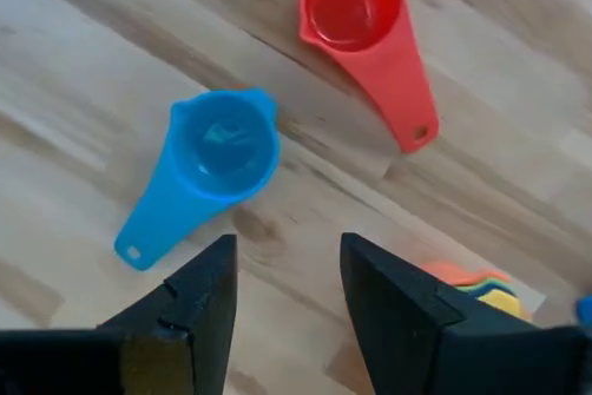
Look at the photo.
Told to pick the object farther left in the photo, which should the robot choose: the light blue cup at (219,153) or the red cup at (356,25)? -> The light blue cup.
Using top-left origin pixel coordinates, which of the light blue cup at (219,153) or the red cup at (356,25) has the maximum vertical coordinate? -> The light blue cup.
For a loop over y counting down from height-1 in top-left-origin pixel coordinates, which is reached first, the light blue cup at (219,153) or the red cup at (356,25)? -> The light blue cup.
Suppose the camera were aimed squarely at the light blue cup at (219,153). Which way, right or left, should it pan to center the red cup at (356,25)? -> Right.
